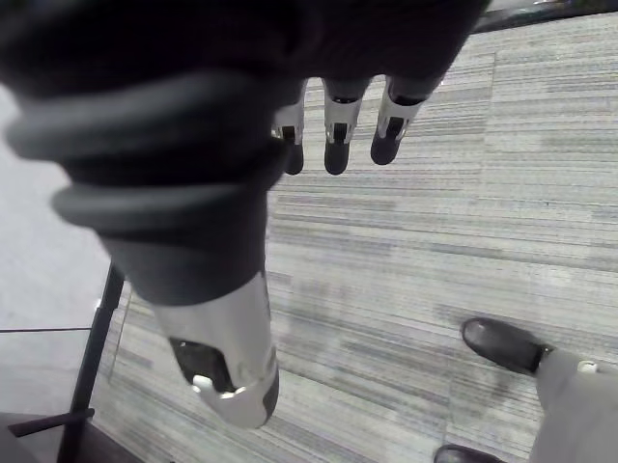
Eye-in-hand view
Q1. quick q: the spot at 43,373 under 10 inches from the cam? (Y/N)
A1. N

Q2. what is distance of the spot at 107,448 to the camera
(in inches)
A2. Approximately 34.7 inches

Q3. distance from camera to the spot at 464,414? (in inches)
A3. Approximately 21.1 inches

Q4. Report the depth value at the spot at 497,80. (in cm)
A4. Approximately 64.9 centimetres

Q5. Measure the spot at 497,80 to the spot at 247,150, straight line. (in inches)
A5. Approximately 32.7 inches

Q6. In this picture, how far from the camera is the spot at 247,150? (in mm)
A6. Approximately 47 millimetres

